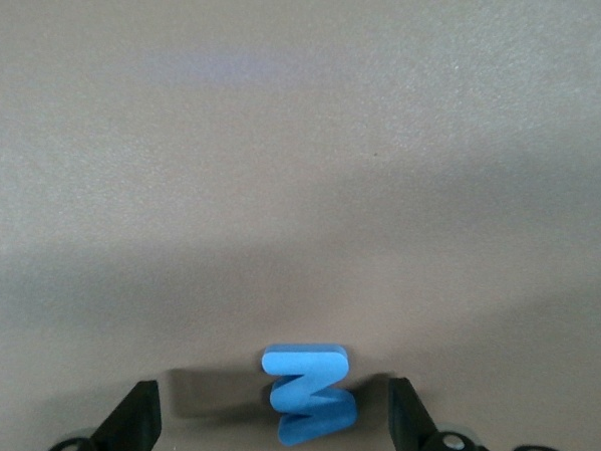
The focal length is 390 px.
* **upright blue foam letter visible:** 1.
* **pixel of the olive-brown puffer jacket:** Can't see any olive-brown puffer jacket.
